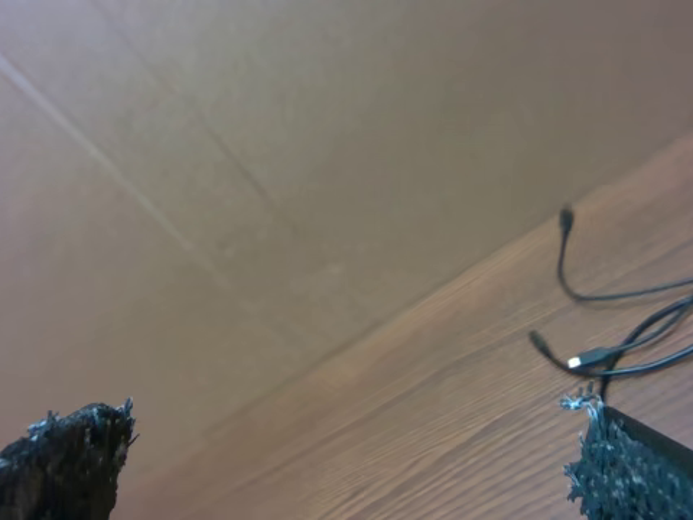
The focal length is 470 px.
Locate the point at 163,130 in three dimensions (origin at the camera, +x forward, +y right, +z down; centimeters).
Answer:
(58.4, -22.6, -16.0)

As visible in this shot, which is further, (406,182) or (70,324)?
(70,324)

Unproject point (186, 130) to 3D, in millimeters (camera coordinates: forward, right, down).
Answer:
(583, -197, -160)

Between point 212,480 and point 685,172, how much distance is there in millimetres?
729

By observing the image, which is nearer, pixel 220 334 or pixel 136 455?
pixel 220 334

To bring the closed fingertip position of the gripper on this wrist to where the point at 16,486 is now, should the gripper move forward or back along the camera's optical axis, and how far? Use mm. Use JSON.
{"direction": "back", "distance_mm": 28}

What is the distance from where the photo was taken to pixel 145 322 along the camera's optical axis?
718 mm

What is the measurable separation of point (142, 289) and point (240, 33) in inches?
15.14

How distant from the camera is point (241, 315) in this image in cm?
70.4

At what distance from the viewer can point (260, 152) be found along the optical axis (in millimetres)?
591

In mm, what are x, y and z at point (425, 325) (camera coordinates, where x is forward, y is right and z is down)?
(618, 104, 87)

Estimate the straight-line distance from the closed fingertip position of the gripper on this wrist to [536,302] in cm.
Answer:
46.4

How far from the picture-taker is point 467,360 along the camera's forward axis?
1.694ft

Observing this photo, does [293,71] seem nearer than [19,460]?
No

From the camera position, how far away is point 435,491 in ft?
1.371

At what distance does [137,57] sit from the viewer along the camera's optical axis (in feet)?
1.791

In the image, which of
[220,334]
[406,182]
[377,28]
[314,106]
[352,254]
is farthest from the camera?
[220,334]

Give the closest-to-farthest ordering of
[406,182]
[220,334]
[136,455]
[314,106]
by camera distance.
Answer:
[314,106] < [406,182] < [220,334] < [136,455]

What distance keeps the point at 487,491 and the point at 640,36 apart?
1.651 ft

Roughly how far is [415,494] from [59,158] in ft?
1.910

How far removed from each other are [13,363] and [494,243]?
0.775 meters

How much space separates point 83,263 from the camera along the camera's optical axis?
0.677 metres

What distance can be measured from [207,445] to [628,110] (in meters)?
0.781

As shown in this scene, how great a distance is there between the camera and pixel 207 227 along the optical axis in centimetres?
64.1

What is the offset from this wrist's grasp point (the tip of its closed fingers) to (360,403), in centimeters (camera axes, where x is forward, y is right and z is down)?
(49.1, 1.5, 14.5)

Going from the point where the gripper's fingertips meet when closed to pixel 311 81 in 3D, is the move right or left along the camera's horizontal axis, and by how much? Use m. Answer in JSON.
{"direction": "left", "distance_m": 0.044}

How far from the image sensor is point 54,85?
567 mm
